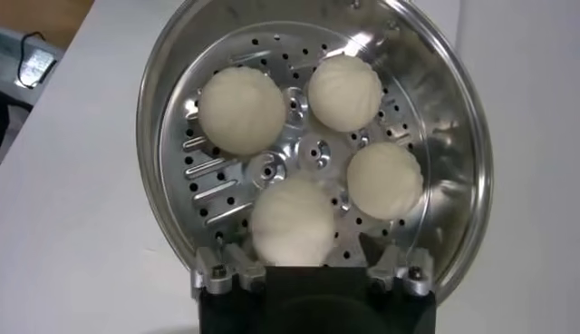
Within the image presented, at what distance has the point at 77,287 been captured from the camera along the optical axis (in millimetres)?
329

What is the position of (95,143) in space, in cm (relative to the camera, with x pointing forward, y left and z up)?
(36.4, 24.5, 3.0)

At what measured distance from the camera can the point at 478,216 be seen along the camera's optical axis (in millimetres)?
265

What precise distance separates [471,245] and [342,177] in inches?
5.10

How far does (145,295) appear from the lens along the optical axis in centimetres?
34.8

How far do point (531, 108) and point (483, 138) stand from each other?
485 millimetres

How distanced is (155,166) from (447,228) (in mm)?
266

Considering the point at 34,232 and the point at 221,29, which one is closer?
the point at 221,29

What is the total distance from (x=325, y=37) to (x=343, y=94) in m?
0.085

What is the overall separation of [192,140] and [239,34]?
0.116 meters

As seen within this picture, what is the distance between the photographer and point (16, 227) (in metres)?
0.323

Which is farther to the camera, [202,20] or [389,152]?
[389,152]

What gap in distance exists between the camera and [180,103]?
9.88 inches

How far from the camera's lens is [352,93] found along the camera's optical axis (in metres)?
0.281

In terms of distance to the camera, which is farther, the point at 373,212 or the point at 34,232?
the point at 34,232

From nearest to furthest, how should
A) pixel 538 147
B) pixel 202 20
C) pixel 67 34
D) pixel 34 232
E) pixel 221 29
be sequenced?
pixel 202 20 → pixel 221 29 → pixel 34 232 → pixel 538 147 → pixel 67 34

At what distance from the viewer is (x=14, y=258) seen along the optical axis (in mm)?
317

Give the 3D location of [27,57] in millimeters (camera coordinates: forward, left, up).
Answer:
(855, 771, 320)

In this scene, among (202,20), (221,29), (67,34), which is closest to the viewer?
(202,20)

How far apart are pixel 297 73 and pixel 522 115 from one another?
1.842 feet

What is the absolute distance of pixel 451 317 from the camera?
463 mm

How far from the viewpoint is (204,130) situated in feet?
0.842

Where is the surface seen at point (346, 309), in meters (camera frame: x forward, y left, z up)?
(0.129, -0.023, -0.062)
